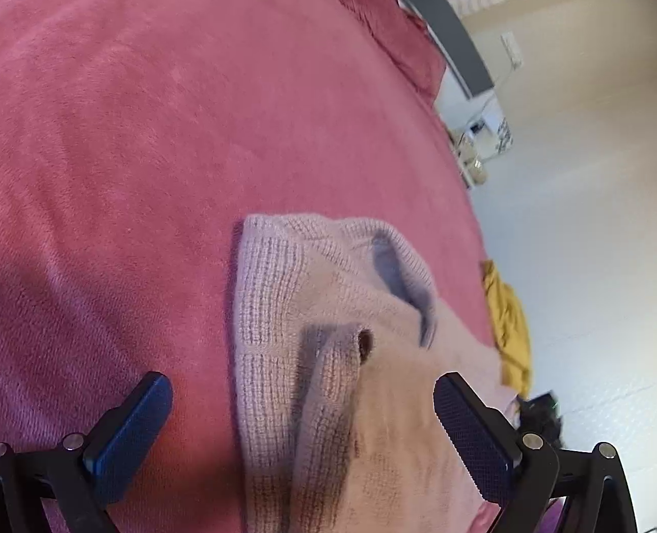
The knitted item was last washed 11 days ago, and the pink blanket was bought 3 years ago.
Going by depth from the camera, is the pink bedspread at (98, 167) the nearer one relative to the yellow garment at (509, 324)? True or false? true
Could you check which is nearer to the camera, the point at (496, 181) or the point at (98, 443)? the point at (98, 443)
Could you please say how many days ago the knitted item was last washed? The knitted item was last washed 11 days ago.
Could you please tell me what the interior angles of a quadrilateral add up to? The interior angles of a quadrilateral add up to 360 degrees.
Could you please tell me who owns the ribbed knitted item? I can't tell from the photo who owns it.
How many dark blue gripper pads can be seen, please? Two pads
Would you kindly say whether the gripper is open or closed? It is open
